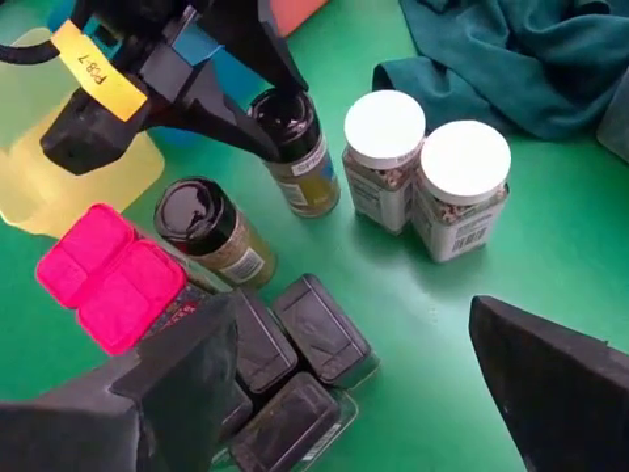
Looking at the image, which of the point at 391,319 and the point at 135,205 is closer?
the point at 391,319

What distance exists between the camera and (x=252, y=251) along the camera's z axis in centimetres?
28.8

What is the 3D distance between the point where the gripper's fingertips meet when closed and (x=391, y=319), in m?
0.205

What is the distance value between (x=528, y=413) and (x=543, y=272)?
24.4 centimetres

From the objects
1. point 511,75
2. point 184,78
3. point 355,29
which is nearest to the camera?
point 184,78

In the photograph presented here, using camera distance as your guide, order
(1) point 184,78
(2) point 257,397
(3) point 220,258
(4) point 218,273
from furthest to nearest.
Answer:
(4) point 218,273 > (3) point 220,258 > (2) point 257,397 > (1) point 184,78

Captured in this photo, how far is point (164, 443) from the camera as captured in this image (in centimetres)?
6.7

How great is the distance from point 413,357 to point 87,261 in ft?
0.743

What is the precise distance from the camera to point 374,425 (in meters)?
0.281

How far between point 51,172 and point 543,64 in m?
0.449

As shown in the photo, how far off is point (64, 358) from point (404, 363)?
10.72 inches

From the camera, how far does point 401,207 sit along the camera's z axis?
285 millimetres

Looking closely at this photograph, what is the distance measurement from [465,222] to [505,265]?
81 mm

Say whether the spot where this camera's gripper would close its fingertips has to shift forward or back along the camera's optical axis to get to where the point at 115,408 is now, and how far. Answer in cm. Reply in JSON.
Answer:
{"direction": "back", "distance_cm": 5.4}

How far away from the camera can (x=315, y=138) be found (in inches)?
10.42

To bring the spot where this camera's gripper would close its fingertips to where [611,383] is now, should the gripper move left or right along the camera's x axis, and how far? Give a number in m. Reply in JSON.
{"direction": "right", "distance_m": 0.034}

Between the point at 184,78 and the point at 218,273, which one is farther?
the point at 218,273

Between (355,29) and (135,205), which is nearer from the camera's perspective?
(135,205)

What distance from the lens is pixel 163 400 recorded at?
2.59 inches

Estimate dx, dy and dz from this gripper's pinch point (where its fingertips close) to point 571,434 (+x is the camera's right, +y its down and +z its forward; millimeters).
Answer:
(33, 14, -38)

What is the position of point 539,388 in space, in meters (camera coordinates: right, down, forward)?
(0.042, 0.029, 0.079)

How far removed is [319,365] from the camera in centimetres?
22.3

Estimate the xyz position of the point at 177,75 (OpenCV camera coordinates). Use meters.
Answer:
(-0.061, -0.072, 0.190)

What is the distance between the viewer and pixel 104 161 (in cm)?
17.0

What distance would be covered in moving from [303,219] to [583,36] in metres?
0.238

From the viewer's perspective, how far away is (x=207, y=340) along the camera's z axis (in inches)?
3.27

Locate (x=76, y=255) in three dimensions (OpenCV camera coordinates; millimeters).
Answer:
(-156, 13, 277)
